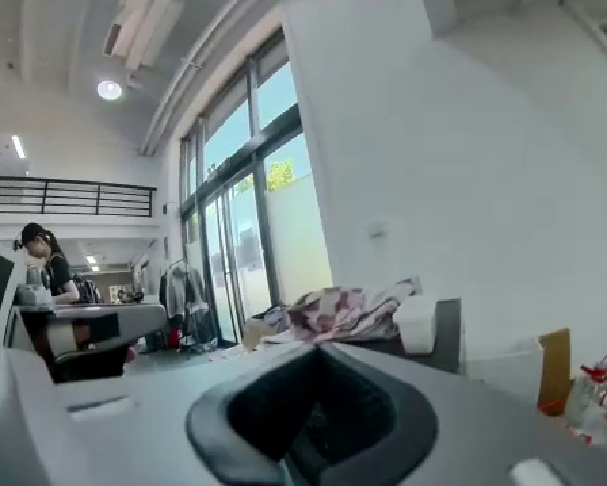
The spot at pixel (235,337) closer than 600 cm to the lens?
yes
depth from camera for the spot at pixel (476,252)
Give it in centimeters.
Roughly 85.8 cm.
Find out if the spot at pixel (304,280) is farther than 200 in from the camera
no
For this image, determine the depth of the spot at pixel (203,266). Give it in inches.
128.3 in, roughly.
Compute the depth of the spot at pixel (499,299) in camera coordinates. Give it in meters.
Roughly 0.773 m.
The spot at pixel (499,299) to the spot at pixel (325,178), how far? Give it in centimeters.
Roughly 134.2 cm.
